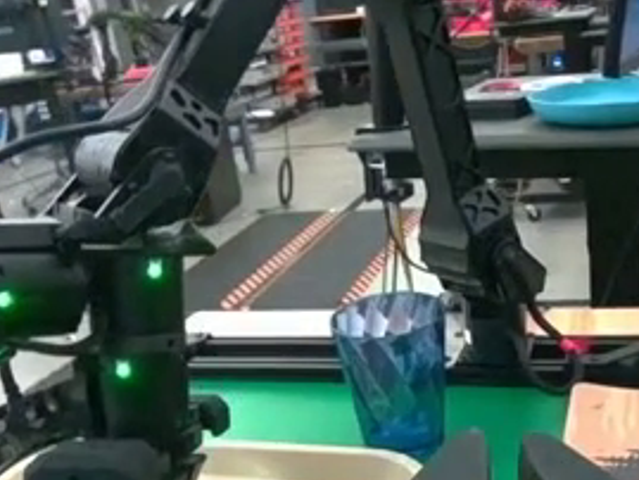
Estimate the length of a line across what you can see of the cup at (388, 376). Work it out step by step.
Real size ~ 7.6 cm
Edges: (345, 376), (445, 376)
Size in the image = 445 - 345 = 100 px
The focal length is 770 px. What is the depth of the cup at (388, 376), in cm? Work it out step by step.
Depth = focal length * real size / size in the image = 770 * 7.6 / 100 = 58.5 cm
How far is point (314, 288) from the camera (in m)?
3.473
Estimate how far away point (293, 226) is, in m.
4.376
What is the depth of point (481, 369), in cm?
70.3
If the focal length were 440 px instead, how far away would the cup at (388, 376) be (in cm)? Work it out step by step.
Depth = focal length * real size / size in the image = 440 * 7.6 / 100 = 33.4 cm
